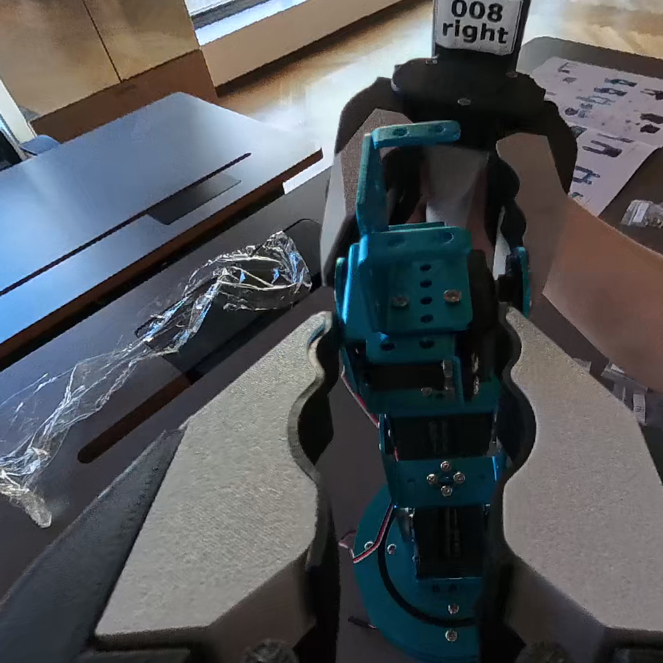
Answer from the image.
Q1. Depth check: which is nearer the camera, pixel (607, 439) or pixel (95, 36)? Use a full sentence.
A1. Of pixel (607, 439) and pixel (95, 36), the camera is closer to pixel (607, 439).

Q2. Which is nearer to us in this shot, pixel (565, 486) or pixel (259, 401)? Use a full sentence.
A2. In the comparison between pixel (565, 486) and pixel (259, 401), the closer to the camera is pixel (565, 486).

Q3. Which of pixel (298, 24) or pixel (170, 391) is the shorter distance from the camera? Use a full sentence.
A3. Of the two, pixel (298, 24) and pixel (170, 391), the one nearest the camera is pixel (170, 391).

